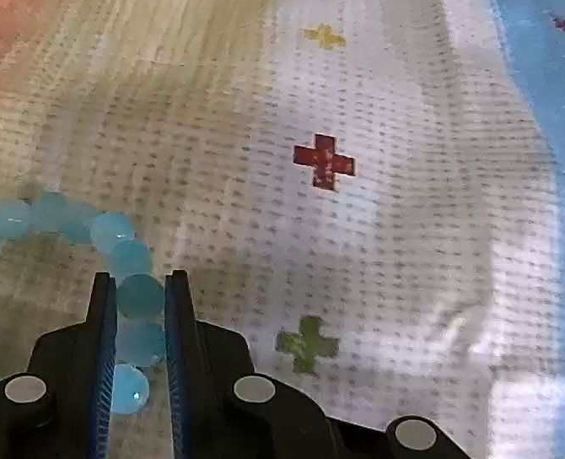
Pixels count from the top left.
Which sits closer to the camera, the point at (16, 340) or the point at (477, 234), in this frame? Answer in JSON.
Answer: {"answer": "point at (16, 340)"}
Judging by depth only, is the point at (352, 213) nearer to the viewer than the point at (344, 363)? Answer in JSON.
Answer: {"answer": false}
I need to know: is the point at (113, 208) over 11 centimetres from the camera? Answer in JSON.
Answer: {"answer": true}
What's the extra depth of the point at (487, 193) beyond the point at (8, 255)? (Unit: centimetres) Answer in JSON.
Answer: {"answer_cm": 3.6}
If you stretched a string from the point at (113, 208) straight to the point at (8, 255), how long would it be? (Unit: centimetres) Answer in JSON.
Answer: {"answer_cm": 3.2}
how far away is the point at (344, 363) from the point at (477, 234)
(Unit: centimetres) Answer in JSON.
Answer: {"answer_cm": 6.0}
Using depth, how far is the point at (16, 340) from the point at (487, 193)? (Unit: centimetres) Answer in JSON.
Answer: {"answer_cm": 14.9}
